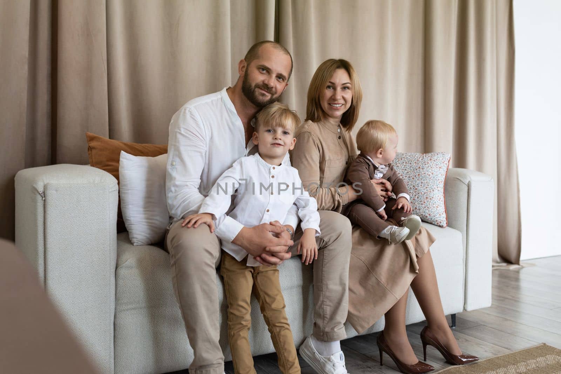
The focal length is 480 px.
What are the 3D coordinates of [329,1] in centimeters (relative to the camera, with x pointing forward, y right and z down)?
(282, 29, -110)

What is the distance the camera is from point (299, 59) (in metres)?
2.69

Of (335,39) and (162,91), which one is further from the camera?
(335,39)

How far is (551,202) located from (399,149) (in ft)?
5.01

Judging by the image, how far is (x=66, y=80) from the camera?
198cm

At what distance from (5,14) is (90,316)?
127 cm

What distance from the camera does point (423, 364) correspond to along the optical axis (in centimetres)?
168

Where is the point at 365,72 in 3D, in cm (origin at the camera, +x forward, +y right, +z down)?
(300, 54, -73)

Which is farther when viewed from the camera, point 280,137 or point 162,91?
point 162,91

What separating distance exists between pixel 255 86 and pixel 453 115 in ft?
6.78

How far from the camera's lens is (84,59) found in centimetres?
203

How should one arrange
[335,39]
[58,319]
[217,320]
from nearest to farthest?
[58,319] → [217,320] → [335,39]

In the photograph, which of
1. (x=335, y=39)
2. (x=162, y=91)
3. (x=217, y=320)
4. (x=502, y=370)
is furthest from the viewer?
(x=335, y=39)

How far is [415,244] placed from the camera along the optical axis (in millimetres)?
1789

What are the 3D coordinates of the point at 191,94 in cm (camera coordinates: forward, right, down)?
(237, -45, -46)

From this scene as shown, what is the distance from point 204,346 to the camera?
133 centimetres

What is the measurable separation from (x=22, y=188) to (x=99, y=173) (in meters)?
0.25

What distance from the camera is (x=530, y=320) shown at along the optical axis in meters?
2.22

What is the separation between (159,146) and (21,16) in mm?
728

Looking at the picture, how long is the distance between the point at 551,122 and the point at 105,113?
130 inches

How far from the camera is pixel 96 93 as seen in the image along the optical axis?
205cm

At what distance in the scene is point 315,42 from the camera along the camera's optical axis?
110 inches
